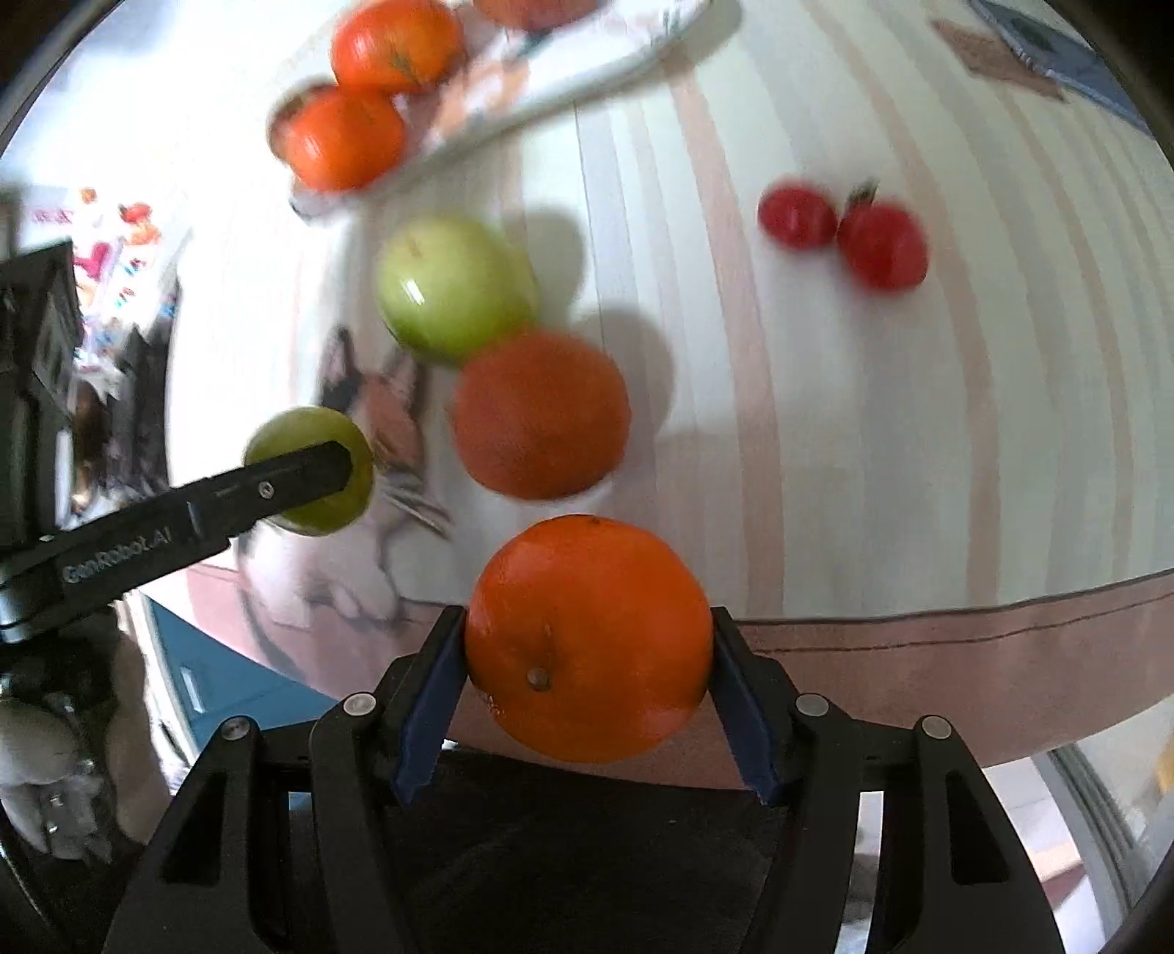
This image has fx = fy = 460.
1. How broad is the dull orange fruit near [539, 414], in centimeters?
It's about 5.5 cm across.
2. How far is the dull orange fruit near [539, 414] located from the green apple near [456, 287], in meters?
Straight line: 0.053 m.
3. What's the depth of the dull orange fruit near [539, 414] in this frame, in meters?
Around 0.126 m.
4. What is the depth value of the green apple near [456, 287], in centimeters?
13.1 cm, roughly.
